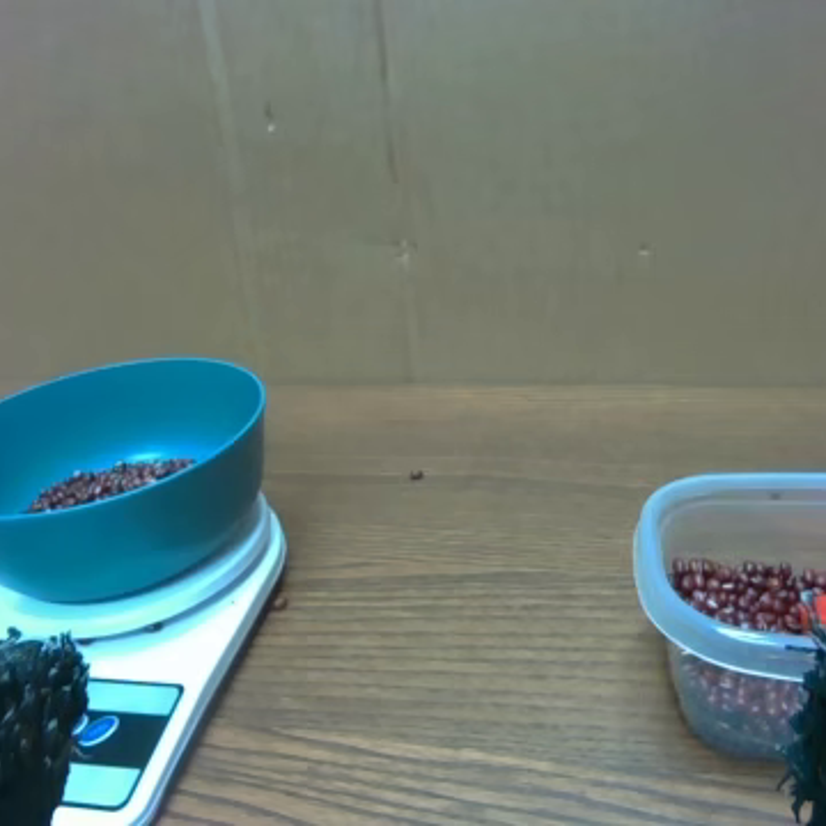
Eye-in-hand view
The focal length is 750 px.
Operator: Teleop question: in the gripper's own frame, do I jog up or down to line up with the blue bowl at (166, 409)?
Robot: In gripper coordinates, the vertical direction toward the blue bowl at (166, 409) is down.
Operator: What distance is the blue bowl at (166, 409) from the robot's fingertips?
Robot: 39.7 cm from the fingertips.
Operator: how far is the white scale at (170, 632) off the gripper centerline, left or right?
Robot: 13.1 cm left to line up with the white scale.
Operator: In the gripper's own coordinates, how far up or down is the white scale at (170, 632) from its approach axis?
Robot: In the tool frame, the vertical correction needed to align with the white scale at (170, 632) is 16.8 cm down.
